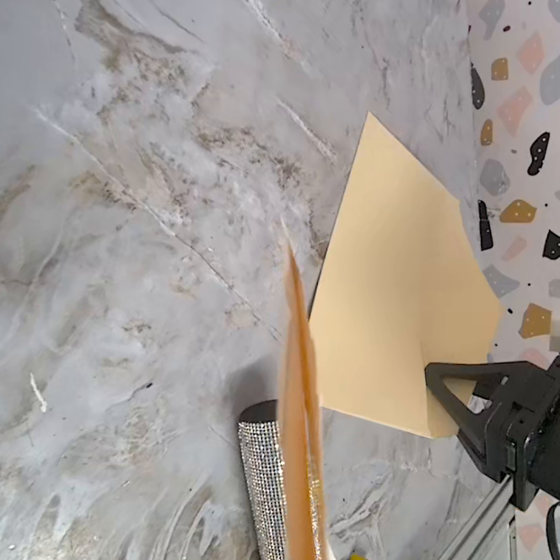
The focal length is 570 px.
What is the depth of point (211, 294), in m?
0.329
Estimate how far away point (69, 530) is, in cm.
27.2
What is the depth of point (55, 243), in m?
0.257
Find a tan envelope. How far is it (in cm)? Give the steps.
Location: (396, 290)
Endpoints: (374, 420), (442, 186)
Apparent size = √((442 − 374)² + (420 − 186)²) = 244 px
Physical size ≈ 21.6 cm
Depth = focal length × physical size ÷ apparent size = 570 × 21.6 ÷ 244 = 50.5 cm
